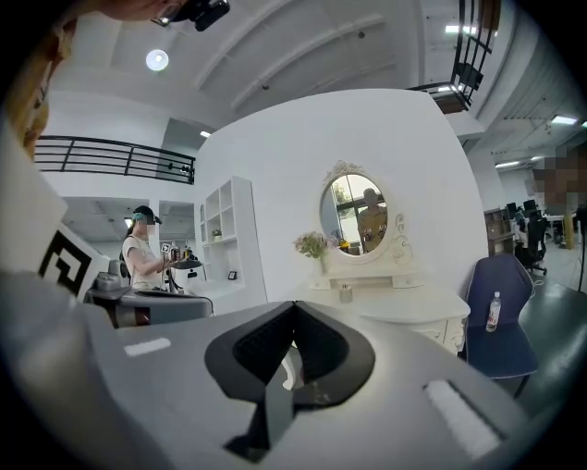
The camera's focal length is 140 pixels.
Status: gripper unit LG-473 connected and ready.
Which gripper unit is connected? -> The connected gripper unit is LG-473.
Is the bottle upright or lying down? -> Upright
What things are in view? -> A vanity table, oval mirror, flowers, shelves, chair, bottle, railing and people
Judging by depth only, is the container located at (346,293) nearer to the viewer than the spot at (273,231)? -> yes
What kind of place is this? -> It is a large indoor room with white walls and a high ceiling, like an office or workshop.
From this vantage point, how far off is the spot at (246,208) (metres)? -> 1.421 m
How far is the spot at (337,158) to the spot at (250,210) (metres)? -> 1.007 m
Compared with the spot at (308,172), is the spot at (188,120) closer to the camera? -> no
